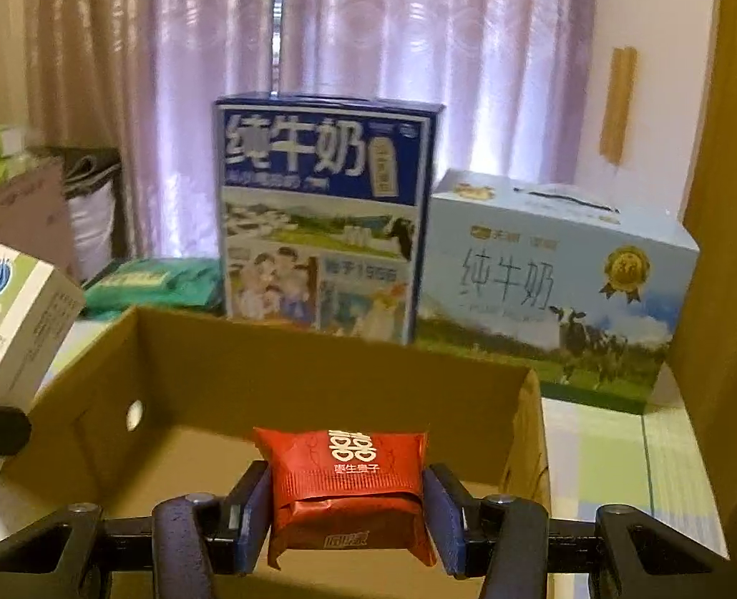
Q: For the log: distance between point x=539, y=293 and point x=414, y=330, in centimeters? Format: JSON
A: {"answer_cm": 13.9}
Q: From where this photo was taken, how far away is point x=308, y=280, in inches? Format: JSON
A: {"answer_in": 22.6}
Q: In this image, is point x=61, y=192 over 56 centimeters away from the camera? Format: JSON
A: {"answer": true}
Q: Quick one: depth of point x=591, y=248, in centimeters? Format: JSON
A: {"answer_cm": 47.6}
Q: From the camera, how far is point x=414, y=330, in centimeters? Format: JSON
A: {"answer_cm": 56.9}
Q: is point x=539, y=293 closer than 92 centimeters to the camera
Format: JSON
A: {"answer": true}
